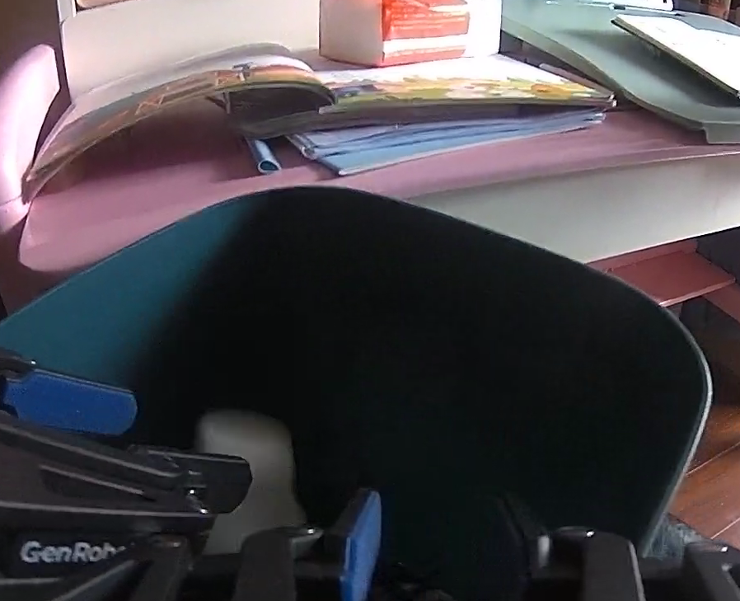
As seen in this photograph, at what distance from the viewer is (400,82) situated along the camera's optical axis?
39.8cm

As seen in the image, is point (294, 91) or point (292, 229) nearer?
point (292, 229)

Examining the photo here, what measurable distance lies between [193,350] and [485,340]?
14.0cm

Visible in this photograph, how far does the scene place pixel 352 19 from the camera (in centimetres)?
45.4

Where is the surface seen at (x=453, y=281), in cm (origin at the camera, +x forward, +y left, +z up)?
(27.1, -3.7, 0.8)

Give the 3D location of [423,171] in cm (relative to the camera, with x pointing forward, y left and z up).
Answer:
(33.1, -2.8, 7.1)

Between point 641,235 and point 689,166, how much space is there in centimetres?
6.6

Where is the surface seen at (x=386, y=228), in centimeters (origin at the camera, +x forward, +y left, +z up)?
(28.2, -0.7, 3.3)

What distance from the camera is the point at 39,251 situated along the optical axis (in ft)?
0.905

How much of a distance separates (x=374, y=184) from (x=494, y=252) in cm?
8.9

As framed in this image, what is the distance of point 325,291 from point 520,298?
0.097 metres

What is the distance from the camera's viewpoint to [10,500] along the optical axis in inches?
3.25

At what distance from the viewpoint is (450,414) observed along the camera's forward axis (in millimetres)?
285

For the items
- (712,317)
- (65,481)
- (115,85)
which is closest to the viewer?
(65,481)

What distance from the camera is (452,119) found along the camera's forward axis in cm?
36.9

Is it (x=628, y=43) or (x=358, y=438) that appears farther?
(x=628, y=43)

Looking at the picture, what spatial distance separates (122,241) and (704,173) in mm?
407

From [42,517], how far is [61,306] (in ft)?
0.531

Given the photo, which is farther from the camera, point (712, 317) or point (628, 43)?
point (712, 317)

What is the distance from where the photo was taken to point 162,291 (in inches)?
10.66

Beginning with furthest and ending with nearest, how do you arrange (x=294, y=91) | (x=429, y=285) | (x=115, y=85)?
(x=115, y=85) > (x=294, y=91) > (x=429, y=285)

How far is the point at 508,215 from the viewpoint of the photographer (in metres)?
0.372

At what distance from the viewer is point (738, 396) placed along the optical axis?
3.890 feet
